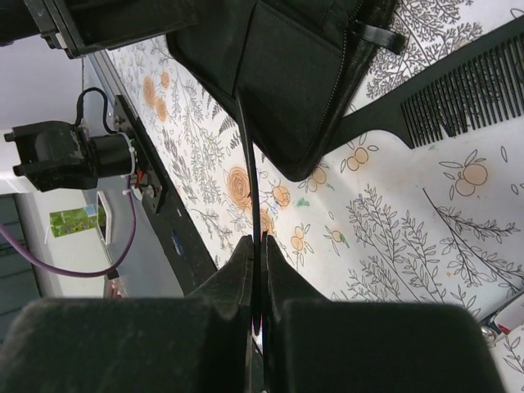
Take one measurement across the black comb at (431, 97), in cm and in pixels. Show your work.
Physical size: about 3.4 cm
Endpoints: (419, 73), (452, 136)
Size in pixels = sqrt((452 - 419)^2 + (136 - 73)^2) = 71 px
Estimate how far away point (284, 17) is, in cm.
20.3
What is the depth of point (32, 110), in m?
0.681
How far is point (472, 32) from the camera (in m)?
0.135
